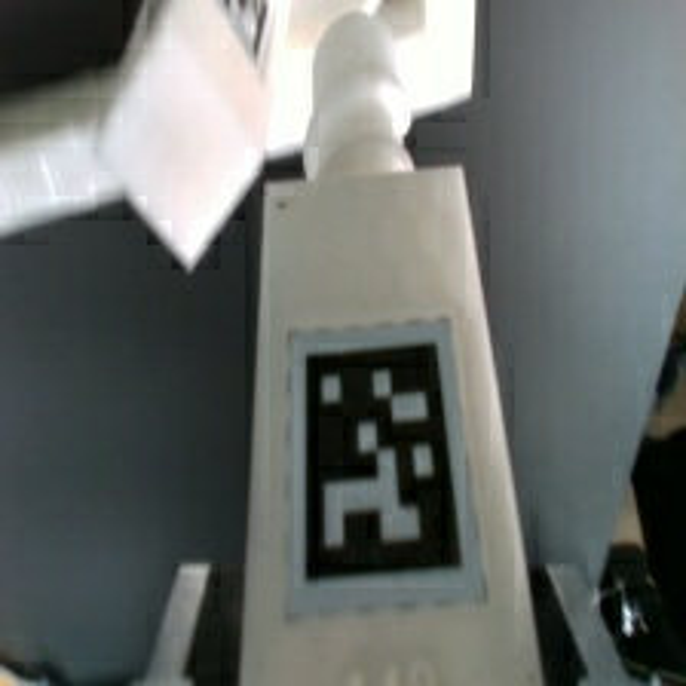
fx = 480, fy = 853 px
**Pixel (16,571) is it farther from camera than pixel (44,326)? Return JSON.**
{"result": true}

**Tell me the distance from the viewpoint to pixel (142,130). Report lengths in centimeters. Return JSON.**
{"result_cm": 14.1}

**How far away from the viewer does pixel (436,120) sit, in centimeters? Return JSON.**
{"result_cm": 25.1}

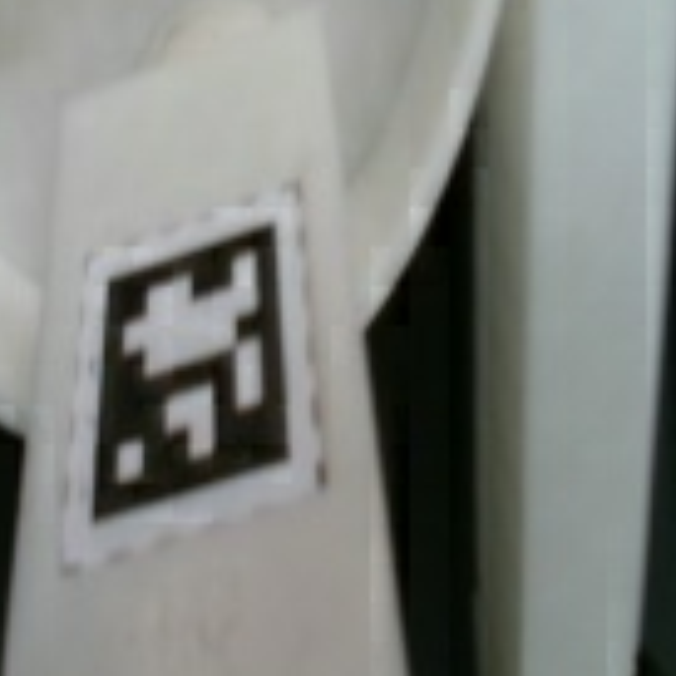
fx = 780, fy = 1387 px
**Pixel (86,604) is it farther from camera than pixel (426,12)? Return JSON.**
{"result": false}

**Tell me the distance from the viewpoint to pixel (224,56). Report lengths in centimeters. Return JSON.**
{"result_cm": 10.1}

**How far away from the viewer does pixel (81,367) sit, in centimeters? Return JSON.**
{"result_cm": 8.3}

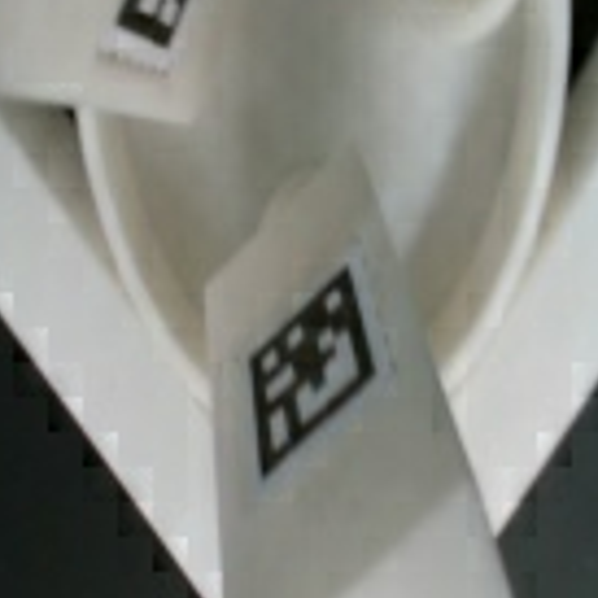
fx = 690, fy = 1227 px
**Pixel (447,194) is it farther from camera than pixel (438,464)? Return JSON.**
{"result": true}

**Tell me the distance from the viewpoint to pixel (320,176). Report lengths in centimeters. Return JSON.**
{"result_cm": 13.8}

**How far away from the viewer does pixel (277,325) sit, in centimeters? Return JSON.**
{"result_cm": 12.2}

